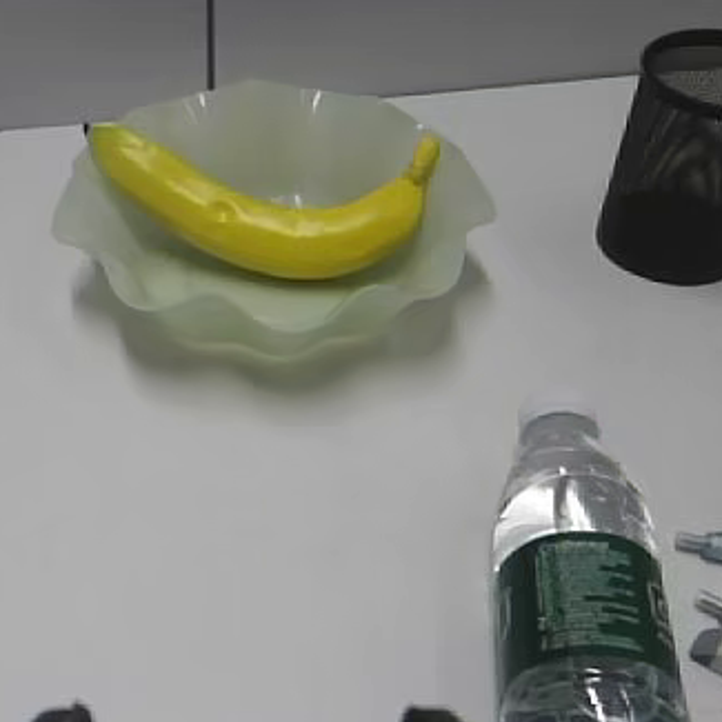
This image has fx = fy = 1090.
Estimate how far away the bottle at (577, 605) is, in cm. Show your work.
True size ≈ 5.4 cm
Opposite edges: (497, 621), (662, 589)
Size in the image = √((662 - 497)² + (621 - 589)²) = 168 px
Distance = focal length · true size / size in the image = 1090 · 5.4 / 168 = 35.0 cm
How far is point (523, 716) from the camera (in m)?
0.351
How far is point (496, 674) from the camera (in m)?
0.380
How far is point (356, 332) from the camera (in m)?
0.528
